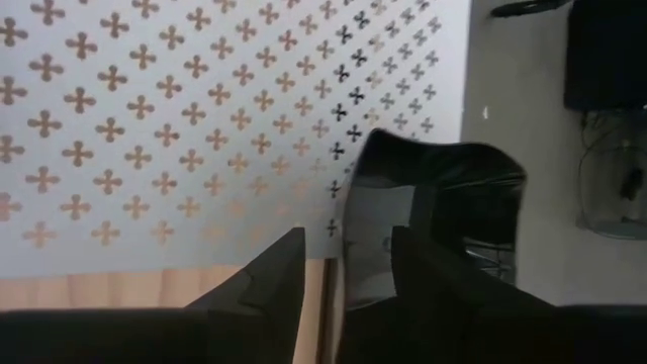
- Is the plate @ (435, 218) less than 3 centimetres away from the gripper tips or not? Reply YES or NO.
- NO
